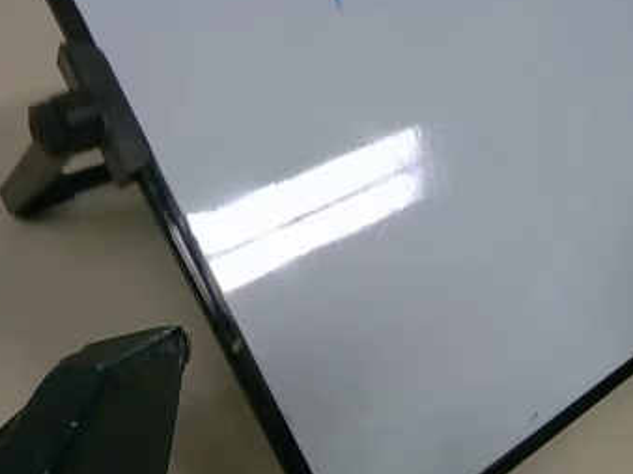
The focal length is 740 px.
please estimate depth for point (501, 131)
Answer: 22.2 cm.
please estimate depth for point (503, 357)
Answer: 19.9 cm.
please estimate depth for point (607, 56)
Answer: 25.2 cm.
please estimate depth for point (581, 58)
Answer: 24.5 cm.
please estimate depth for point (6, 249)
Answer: 25.4 cm.
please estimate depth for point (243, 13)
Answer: 19.6 cm.
